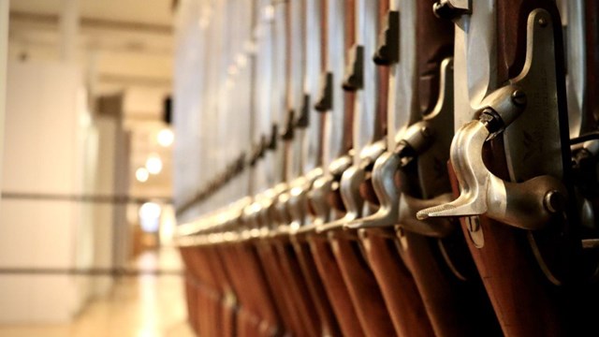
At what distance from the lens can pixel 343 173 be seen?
85 cm

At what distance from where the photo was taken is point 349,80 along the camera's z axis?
0.85m

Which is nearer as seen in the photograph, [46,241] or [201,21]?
[201,21]

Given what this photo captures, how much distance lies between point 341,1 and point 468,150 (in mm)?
481

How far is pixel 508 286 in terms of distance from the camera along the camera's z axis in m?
0.56

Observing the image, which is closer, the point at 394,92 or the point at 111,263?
the point at 394,92

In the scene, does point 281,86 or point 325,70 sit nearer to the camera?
point 325,70

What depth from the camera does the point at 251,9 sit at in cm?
183

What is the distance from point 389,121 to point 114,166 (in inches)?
232

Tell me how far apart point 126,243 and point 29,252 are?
2.93 meters

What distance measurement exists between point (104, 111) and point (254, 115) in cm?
509

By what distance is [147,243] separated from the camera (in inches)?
701

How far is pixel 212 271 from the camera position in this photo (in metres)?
2.46

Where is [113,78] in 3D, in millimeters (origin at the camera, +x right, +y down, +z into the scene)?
(-1502, -730, 6734)

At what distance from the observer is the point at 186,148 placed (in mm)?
3652

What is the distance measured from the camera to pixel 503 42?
58cm

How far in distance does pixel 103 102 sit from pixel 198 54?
12.2 ft

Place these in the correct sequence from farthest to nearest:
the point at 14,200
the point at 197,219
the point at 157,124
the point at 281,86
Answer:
the point at 157,124 → the point at 14,200 → the point at 197,219 → the point at 281,86

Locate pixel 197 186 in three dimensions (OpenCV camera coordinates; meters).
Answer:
(-0.38, 0.07, 3.13)

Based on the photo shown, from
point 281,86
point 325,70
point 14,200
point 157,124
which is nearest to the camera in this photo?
point 325,70

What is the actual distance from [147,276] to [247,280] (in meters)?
5.55

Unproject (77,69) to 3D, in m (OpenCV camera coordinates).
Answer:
(-1.19, -0.53, 4.45)

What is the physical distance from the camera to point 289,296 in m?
1.30
